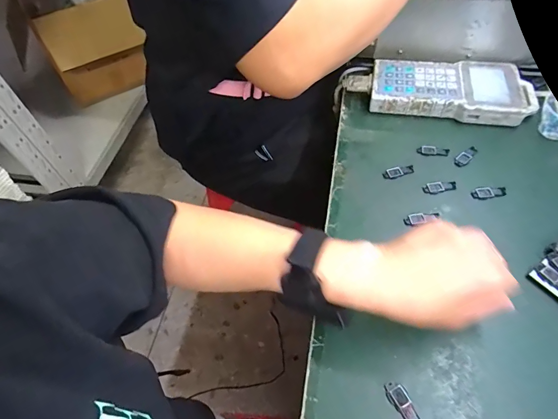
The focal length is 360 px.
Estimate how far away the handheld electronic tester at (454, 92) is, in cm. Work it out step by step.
Edges: (371, 86), (536, 97)
Real size ≈ 24.5 cm
Size in pixels = sqrt((536 - 371)^2 + (97 - 86)^2) = 165 px
Distance = focal length * real size / size in pixels = 360 * 24.5 / 165 = 53.5 cm
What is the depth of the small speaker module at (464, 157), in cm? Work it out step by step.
Edges: (455, 165), (475, 148)
Real size ≈ 3.5 cm
Size in pixels = sqrt((475 - 455)^2 + (165 - 148)^2) = 26 px
Distance = focal length * real size / size in pixels = 360 * 3.5 / 26 = 48.5 cm
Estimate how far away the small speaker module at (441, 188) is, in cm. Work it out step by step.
Edges: (422, 189), (456, 185)
Real size ≈ 4.2 cm
Size in pixels = sqrt((456 - 422)^2 + (189 - 185)^2) = 34 px
Distance = focal length * real size / size in pixels = 360 * 4.2 / 34 = 44.5 cm
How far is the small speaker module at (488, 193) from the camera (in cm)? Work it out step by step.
Edges: (470, 194), (506, 191)
Real size ≈ 4.4 cm
Size in pixels = sqrt((506 - 470)^2 + (194 - 191)^2) = 36 px
Distance = focal length * real size / size in pixels = 360 * 4.4 / 36 = 44.0 cm
